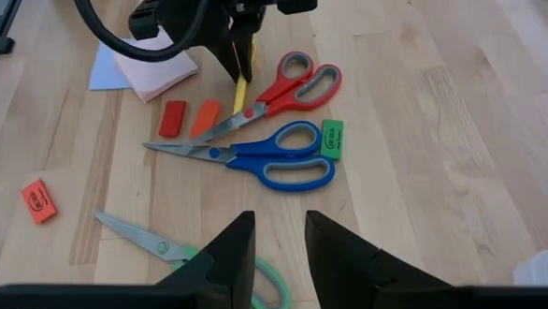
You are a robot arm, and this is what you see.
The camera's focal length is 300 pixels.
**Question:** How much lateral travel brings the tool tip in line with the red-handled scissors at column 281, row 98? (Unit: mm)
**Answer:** 22 to the right

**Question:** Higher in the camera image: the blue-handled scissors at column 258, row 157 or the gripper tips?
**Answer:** the blue-handled scissors at column 258, row 157

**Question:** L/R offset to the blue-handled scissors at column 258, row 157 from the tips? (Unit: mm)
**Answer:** 3 to the left

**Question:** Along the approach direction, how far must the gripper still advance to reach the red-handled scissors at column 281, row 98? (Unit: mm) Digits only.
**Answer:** 237

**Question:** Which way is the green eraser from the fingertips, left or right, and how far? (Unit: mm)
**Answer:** 73 to the right

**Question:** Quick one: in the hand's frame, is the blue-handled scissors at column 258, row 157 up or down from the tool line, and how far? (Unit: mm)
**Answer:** 38 down

